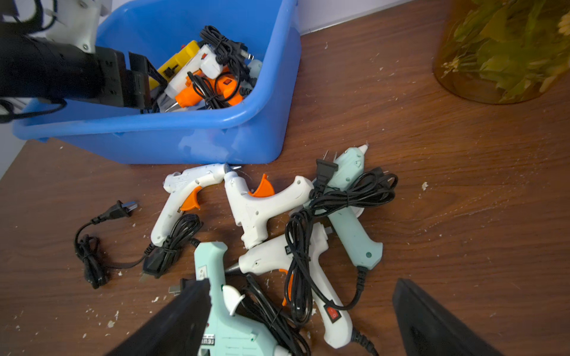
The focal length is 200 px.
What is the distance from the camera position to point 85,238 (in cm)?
31.9

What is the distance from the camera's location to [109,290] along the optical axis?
0.28m

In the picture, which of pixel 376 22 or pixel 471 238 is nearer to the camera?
pixel 471 238

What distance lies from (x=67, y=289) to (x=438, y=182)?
1.781 ft

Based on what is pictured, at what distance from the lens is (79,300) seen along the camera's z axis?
289 millimetres

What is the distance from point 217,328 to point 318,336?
10.1 centimetres

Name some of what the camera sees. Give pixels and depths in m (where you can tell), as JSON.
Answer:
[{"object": "mint green glue gun", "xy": [213, 262], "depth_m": 0.225}, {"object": "tangled black cords", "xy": [348, 193]}, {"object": "brown wooden counter", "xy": [463, 184], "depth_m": 0.232}]

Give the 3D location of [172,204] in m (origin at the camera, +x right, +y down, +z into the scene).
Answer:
(-0.181, 0.035, 0.296)

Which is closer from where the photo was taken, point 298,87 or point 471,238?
point 471,238

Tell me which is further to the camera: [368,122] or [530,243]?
[368,122]

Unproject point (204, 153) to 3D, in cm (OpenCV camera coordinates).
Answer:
(-12.7, -3.4, 28.5)

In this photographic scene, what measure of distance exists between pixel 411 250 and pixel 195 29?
50.5 centimetres

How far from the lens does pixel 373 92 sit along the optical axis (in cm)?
32.3

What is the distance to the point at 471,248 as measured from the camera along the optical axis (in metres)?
0.20

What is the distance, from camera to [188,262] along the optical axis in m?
0.27

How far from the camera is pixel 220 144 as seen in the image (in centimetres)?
25.3

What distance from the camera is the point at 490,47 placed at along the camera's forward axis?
9.03 inches

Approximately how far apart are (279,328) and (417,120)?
0.987ft
